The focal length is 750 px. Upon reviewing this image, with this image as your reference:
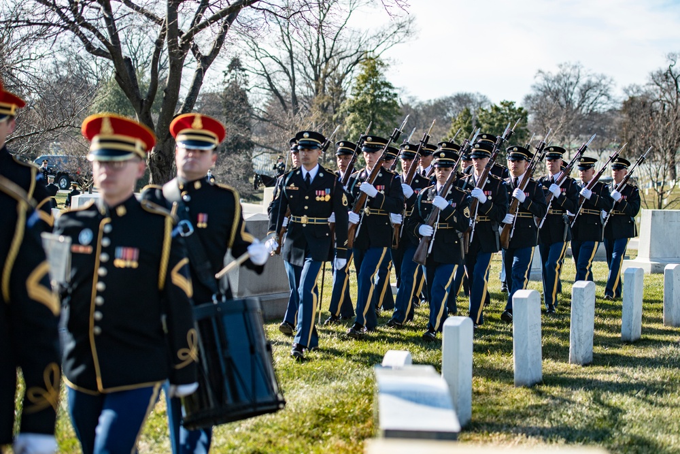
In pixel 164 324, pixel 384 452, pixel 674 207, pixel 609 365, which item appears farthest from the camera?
pixel 674 207

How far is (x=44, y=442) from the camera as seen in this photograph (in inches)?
103

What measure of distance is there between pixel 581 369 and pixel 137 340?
5.23 m

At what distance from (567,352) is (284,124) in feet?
77.8

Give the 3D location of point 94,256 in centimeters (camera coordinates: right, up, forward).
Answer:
(-107, -13, 329)

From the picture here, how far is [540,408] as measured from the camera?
6047 millimetres

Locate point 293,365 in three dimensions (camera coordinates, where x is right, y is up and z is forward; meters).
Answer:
(-0.42, -1.25, 6.79)

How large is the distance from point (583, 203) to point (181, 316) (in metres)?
9.49

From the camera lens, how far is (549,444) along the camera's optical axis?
5254mm

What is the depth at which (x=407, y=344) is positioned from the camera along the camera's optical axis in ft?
26.5

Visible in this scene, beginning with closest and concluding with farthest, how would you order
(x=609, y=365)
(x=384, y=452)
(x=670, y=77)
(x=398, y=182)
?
(x=384, y=452) < (x=609, y=365) < (x=398, y=182) < (x=670, y=77)

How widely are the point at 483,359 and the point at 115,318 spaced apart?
5.07 m

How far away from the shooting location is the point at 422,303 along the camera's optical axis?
11086 mm

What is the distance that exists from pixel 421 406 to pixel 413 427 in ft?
1.10

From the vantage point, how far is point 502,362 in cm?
750

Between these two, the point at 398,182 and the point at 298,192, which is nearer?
the point at 298,192

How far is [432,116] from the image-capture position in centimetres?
6881

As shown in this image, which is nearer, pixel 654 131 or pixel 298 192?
pixel 298 192

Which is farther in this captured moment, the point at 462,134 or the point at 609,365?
the point at 462,134

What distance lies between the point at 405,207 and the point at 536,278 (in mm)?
5364

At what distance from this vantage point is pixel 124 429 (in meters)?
3.20

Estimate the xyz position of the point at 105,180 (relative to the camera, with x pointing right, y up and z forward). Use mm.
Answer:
(-1032, 203, 3312)

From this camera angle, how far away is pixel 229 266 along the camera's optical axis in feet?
14.2
